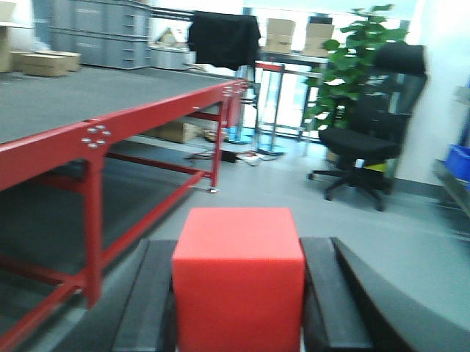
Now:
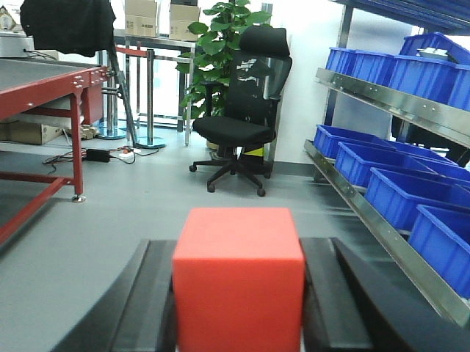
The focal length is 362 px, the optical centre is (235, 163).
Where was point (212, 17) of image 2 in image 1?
[347, 34]
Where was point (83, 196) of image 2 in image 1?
[217, 188]
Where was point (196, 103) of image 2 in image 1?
[318, 116]
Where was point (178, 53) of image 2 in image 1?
[309, 68]
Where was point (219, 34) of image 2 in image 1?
[351, 51]
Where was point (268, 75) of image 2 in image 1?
[399, 92]
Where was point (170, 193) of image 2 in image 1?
[289, 195]
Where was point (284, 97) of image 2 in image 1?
[414, 114]
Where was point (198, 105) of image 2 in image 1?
[321, 117]
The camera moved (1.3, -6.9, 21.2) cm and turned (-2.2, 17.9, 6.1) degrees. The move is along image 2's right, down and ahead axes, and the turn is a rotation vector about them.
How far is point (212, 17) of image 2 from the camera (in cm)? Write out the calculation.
Same point in image 1: (347, 34)
Lens distortion: small
With the camera's turn undone = (347, 34) rotated by (2.2, -17.9, -6.1) degrees = (217, 19)
Shift in x = 217 - 212 = 5 px, too small to triangulate
Depth by eye ≈ 341.6 cm
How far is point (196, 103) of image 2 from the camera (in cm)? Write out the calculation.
Same point in image 1: (318, 116)
Lens distortion: small
With the camera's turn undone = (318, 116) rotated by (2.2, -17.9, -6.1) degrees = (198, 100)
Shift in y = 100 - 103 = -3 px, too small to triangulate
Depth by eye ≈ 360.7 cm
